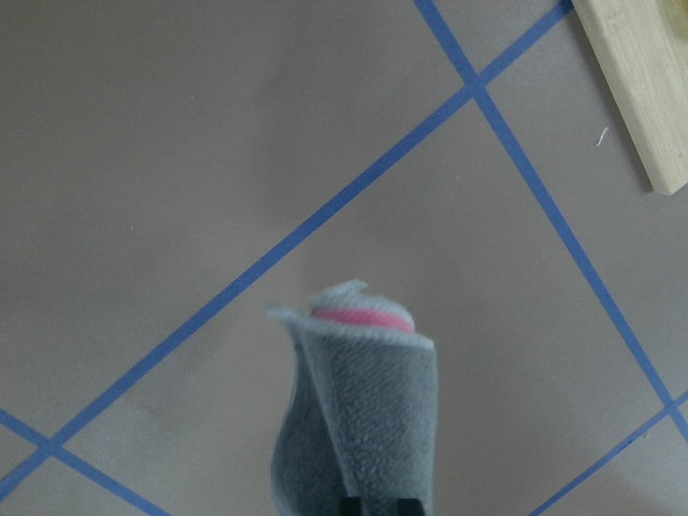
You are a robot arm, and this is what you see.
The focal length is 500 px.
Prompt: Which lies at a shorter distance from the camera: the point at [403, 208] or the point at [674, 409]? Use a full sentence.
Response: Looking at the point at [403, 208] and the point at [674, 409], the camera sits closer to the point at [403, 208].

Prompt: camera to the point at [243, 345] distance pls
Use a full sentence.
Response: The point at [243, 345] has a depth from the camera of 369 mm.

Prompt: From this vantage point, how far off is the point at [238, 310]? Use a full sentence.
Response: The z-distance from the camera to the point at [238, 310] is 357 mm.

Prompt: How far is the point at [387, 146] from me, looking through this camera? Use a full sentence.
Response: The estimated depth of the point at [387, 146] from the camera is 339 mm.

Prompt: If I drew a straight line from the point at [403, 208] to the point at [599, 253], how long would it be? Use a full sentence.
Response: The vector from the point at [403, 208] to the point at [599, 253] has a length of 177 mm.

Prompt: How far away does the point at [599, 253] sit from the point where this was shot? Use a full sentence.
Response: The distance between the lens and the point at [599, 253] is 409 mm.

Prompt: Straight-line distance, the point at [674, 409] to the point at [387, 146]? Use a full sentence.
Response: The distance separating the point at [674, 409] and the point at [387, 146] is roughly 411 mm.

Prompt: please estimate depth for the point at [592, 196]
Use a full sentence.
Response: In this image, the depth of the point at [592, 196] is roughly 388 mm.

